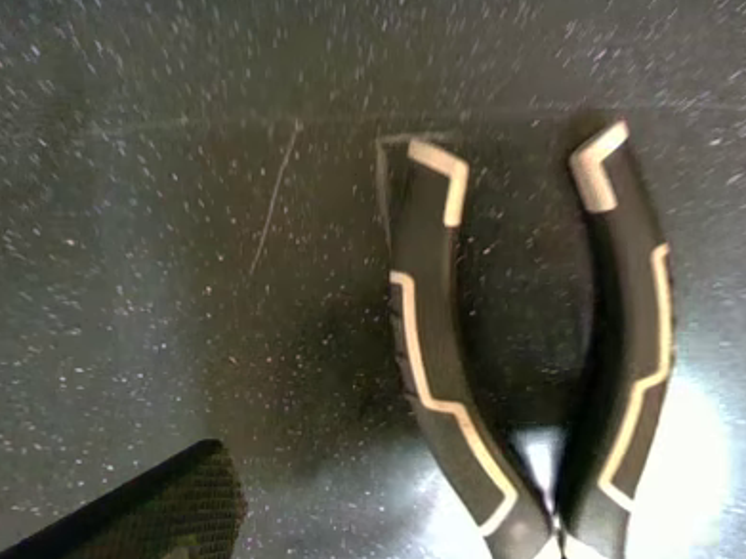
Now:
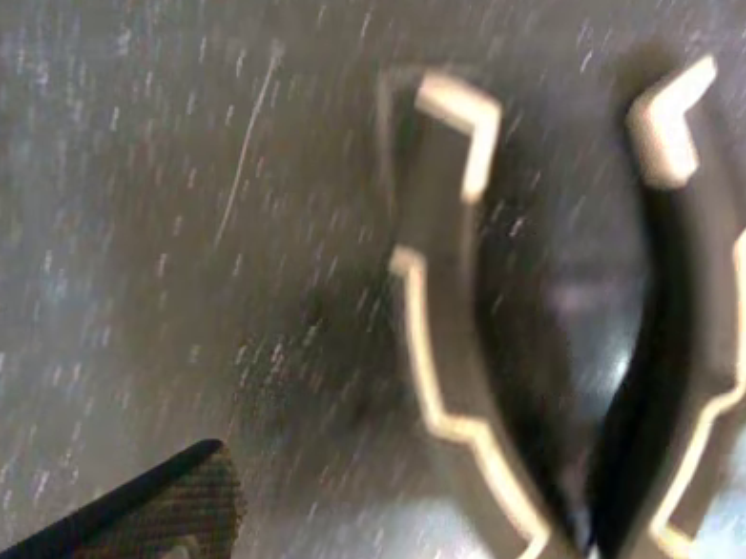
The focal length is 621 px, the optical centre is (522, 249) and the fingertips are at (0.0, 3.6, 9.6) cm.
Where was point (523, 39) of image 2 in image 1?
[486, 111]
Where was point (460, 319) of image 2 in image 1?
[442, 321]
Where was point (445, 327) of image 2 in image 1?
[430, 328]
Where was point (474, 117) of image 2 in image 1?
[449, 169]
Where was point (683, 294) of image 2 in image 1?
[617, 298]
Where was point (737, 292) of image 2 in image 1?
[656, 295]
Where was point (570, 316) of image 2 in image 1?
[530, 319]
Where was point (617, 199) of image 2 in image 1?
[564, 228]
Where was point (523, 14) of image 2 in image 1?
[486, 92]
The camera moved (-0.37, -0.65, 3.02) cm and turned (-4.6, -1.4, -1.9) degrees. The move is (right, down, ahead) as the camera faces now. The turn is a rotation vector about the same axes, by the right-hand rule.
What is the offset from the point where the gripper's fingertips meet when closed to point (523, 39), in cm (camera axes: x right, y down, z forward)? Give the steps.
Match in image 1: (486, 111)
Lens distortion: small
Corrected for the turn = (486, 111) rotated by (4.6, 1.4, 1.9) degrees = (506, 57)
Shift in y = 57 - 39 = 18 px
Pixels from centre = 57 - 249 = -192 px
Depth = (focal length × move down - pixels from centre × move ahead) / shift = (621 × (-0.65) - (-192) × 3.02) / 18 = (-403.65 - (-579.84)) / 18 = 176.19 / 18 = 9.8 cm
Right of the camera = (x - centre x) × depth / focal length = (523 - 522) × 9.8 / 621 = 0.0 cm
Down from the camera = (y - centre y) × depth / focal length = (39 - 249) × 9.8 / 621 = -3.3 cm
Offset = (right, down, depth) - fingertips = (0.0, -3.3, 9.8) - (0.0, 3.6, 9.6) = (0.0, -6.9, 0.2) cm
Would closing now pinch that exact spot? no
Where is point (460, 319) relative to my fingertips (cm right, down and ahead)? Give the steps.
Match in image 1: (442, 321)
Lens distortion: small
Corrected for the turn = (442, 321) rotated by (4.6, 1.4, 1.9) degrees = (456, 268)
Shift in y = 268 - 319 = -51 px
Pixels from centre = 268 - 249 = 19 px
Depth = (focal length × move down - pixels from centre × move ahead) / shift = (621 × (-0.65) - 19 × 3.02) / (-51) = (-403.65 - 57.38) / (-51) = -461.03 / (-51) = 9.0 cm
Right of the camera = (x - centre x) × depth / focal length = (460 - 522) × 9.0 / 621 = -0.9 cm
Down from the camera = (y - centre y) × depth / focal length = (319 - 249) × 9.0 / 621 = 1.0 cm
Offset = (right, down, depth) - fingertips = (-0.9, 1.0, 9.0) - (0.0, 3.6, 9.6) = (-0.9, -2.6, -0.6) cm
Would closing now pinch that exact spot? no
